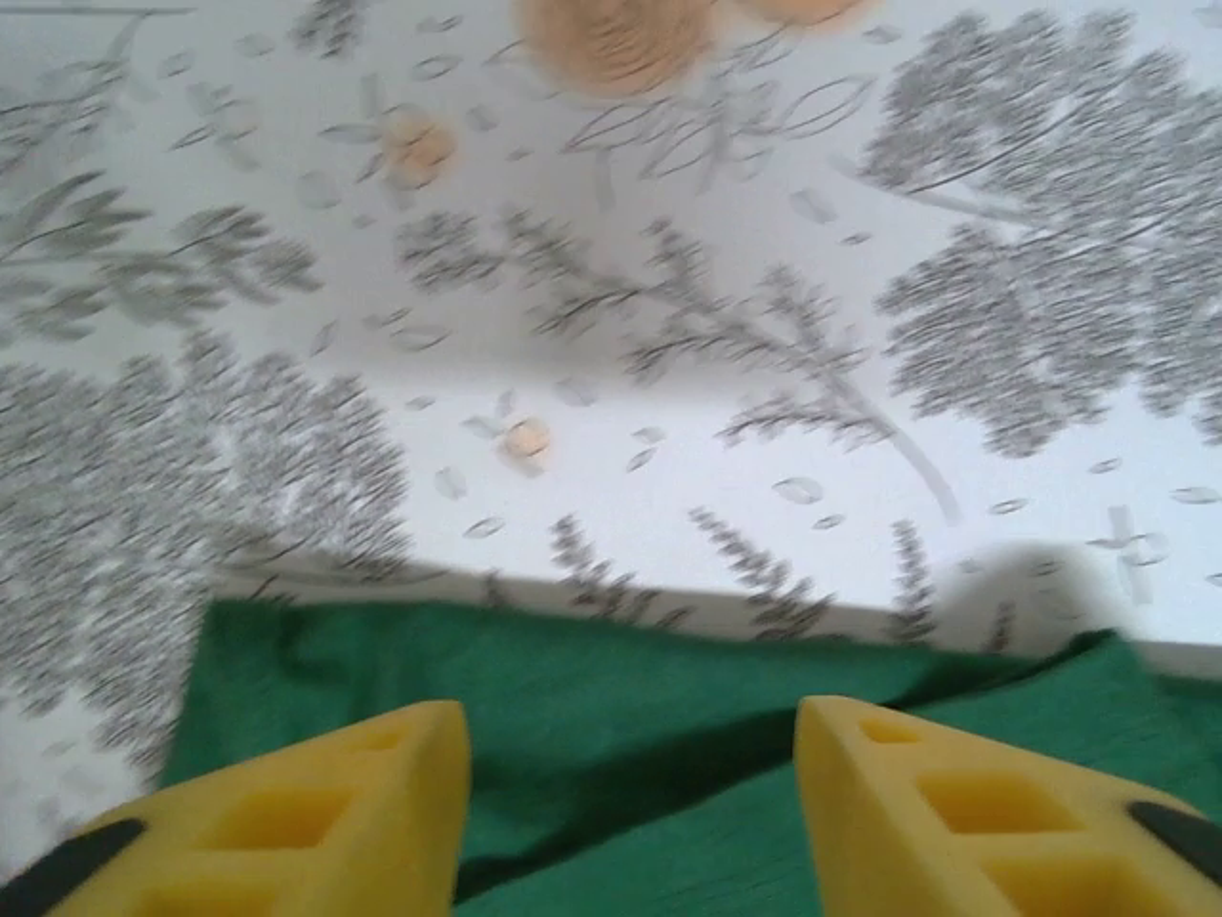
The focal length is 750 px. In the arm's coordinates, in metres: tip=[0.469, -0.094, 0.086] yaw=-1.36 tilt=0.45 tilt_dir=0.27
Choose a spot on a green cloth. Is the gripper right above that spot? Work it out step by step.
Green cloth: pixel (631, 726)
Where the gripper would land: (639, 619)
Gap right in the picture ≈ -0.002 m
Gap up in the picture ≈ -0.022 m
Picture right, in the arm's axes = (cos(yaw), sin(yaw)) = (cos(-1.36), sin(-1.36)) = (0.209, -0.978)
Picture up, in the arm's axes = (-sin(yaw), cos(yaw)) = (0.978, 0.209)
Move = gap right × picture right + gap up × picture up = -0.002 × (0.209, -0.978) + (-0.022) × (0.978, 0.209) = (-0.022, -0.003) m
New position = tip + move = (0.469, -0.094) + (-0.022, -0.003) = (0.447, -0.097) m
Length of the move = √((-0.022)² + (-0.003)²) = 0.022 m
Lined up (within 0.02 m)? 0.022 ≥ 0.02, so no
